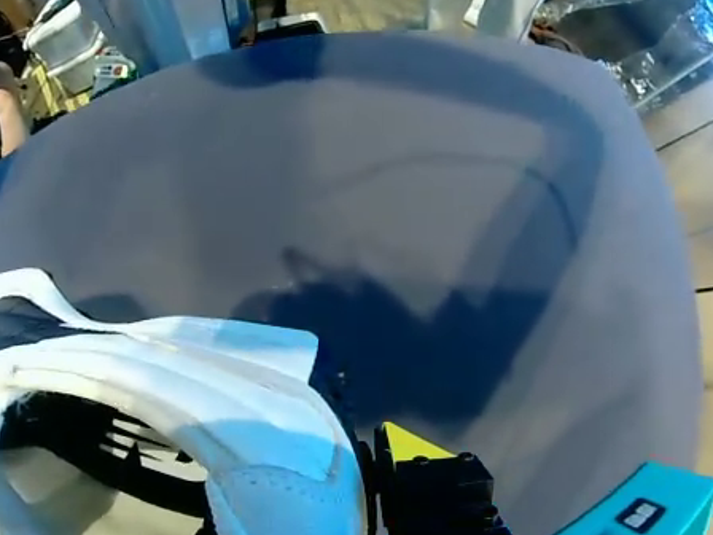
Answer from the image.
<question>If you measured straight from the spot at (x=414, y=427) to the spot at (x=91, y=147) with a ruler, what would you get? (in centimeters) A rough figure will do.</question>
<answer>They're about 43 centimeters apart.</answer>
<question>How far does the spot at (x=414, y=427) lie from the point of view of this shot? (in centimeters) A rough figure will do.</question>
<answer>26 centimeters or so.</answer>
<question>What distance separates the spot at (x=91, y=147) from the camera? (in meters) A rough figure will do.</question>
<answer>Maybe 0.27 meters.</answer>
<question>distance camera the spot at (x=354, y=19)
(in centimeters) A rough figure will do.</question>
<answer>Around 129 centimeters.</answer>
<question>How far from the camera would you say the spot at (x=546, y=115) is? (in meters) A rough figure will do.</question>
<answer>About 0.35 meters from the camera.</answer>
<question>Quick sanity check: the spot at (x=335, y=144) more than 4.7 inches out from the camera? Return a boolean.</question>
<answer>true</answer>
